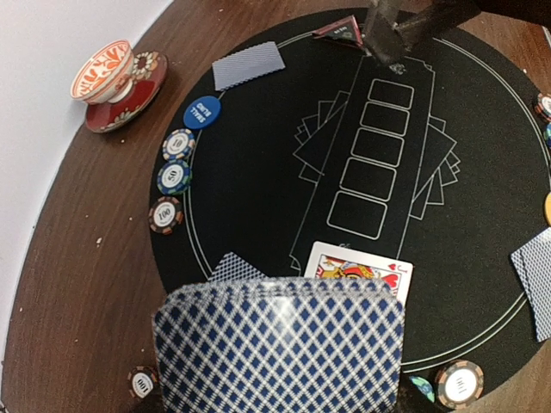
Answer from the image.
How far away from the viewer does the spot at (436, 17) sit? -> 98 millimetres.
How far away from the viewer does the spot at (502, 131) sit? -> 233 millimetres.
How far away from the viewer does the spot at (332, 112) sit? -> 281 millimetres.
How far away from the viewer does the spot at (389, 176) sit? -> 246 millimetres.
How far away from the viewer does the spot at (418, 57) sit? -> 284 millimetres.
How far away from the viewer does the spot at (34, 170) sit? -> 343 millimetres.
